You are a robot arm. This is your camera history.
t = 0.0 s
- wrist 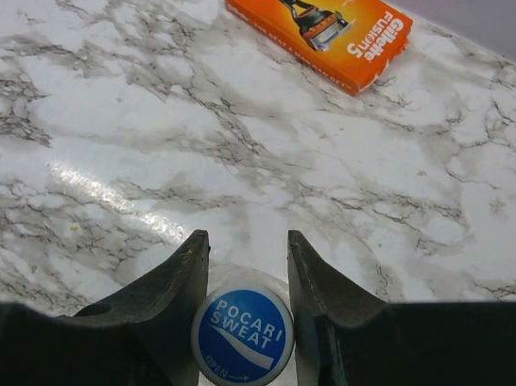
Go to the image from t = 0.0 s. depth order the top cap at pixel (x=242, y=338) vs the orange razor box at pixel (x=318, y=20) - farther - the orange razor box
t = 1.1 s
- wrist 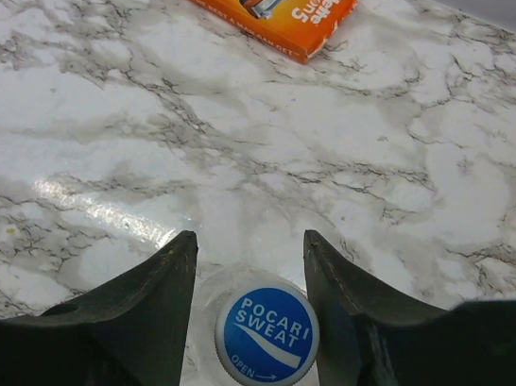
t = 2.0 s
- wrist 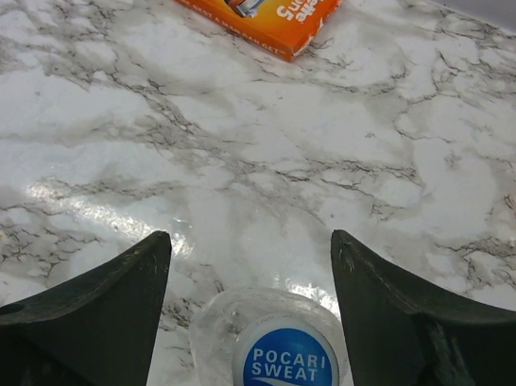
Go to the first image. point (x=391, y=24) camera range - 14.9 in
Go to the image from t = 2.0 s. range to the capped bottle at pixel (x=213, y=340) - 11.5 in
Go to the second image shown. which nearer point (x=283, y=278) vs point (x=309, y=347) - point (x=309, y=347)
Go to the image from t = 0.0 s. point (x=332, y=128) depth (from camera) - 14.7 in
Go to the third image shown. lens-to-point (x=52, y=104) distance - 13.6 in
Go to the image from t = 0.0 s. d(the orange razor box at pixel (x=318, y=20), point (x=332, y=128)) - 4.6 in
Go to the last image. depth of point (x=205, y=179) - 12.9 in
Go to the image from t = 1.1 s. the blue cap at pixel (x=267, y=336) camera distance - 3.7 in
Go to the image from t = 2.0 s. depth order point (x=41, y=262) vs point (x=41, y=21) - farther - point (x=41, y=21)
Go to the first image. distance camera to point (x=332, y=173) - 14.2 in
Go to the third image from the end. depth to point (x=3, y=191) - 14.0 in
